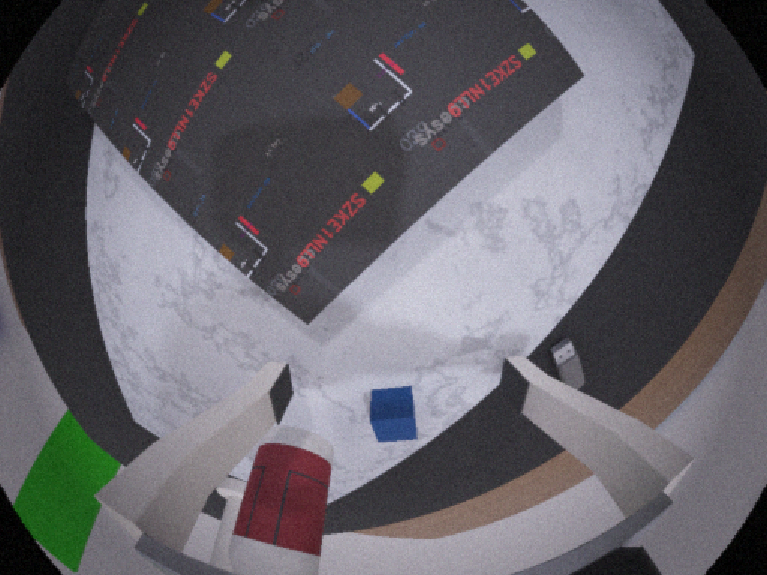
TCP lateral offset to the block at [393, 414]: left 0.3 cm
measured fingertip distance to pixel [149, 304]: 14.9 cm
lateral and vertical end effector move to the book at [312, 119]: left 2.8 cm; up 9.9 cm
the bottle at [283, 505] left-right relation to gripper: left
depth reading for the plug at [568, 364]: 11.8 cm
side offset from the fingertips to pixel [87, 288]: left 22.8 cm
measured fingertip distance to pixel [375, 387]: 2.4 cm
